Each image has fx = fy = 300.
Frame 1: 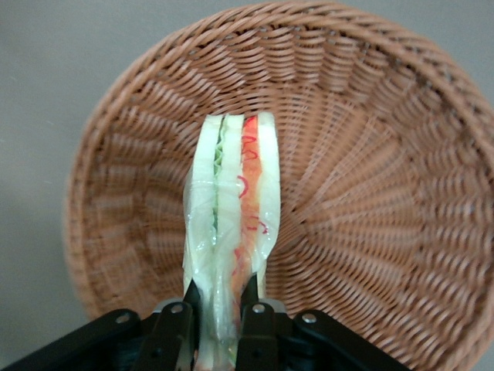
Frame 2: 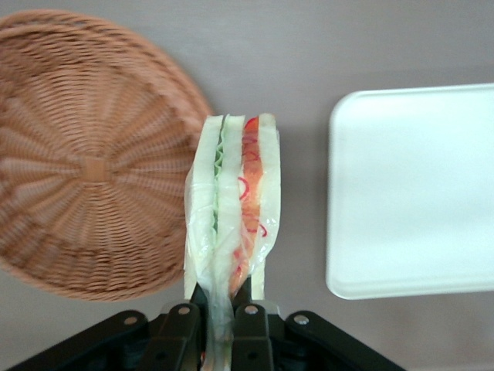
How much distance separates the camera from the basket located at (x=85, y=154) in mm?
It's about 329 millimetres away.
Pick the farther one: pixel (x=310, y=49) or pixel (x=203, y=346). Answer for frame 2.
The more distant is pixel (x=310, y=49).
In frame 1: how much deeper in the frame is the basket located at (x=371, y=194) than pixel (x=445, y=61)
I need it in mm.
56 millimetres more distance.
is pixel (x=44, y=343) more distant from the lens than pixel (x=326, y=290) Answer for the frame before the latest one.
Yes.
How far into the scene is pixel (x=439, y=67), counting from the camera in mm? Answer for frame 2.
About 322 millimetres from the camera.
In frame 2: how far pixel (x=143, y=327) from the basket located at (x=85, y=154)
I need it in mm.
That's roughly 277 millimetres.
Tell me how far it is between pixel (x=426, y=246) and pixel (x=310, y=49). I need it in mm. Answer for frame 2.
roughly 286 millimetres
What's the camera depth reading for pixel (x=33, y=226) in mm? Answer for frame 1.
I'd say 263 millimetres.
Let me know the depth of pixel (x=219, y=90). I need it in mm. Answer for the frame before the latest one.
Roughly 219 millimetres from the viewpoint.
